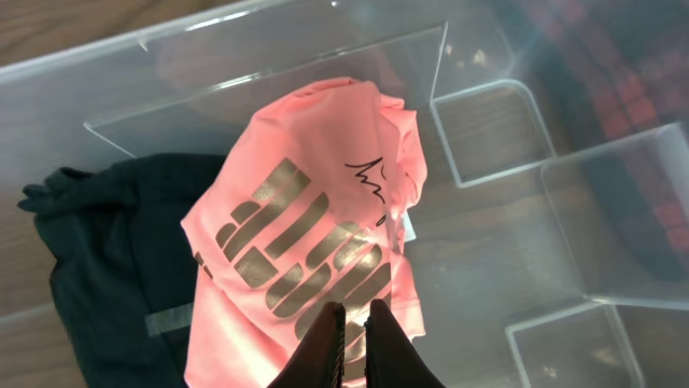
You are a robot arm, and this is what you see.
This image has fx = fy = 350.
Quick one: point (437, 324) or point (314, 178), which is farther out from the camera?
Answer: Between point (437, 324) and point (314, 178), the one that lies farther from the camera is point (437, 324).
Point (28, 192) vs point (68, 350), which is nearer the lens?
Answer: Of point (68, 350) and point (28, 192), the one nearer the lens is point (28, 192).
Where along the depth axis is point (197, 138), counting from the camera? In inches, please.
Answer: The camera depth at point (197, 138) is 8.4 inches.
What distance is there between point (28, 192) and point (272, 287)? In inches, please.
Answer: The vector from point (28, 192) to point (272, 287) has a length of 6.5 inches.
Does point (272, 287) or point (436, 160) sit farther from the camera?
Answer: In this photo, of point (272, 287) and point (436, 160), the more distant one is point (436, 160).
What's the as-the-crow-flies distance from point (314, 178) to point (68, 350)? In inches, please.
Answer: From point (314, 178) to point (68, 350) it is 9.1 inches.
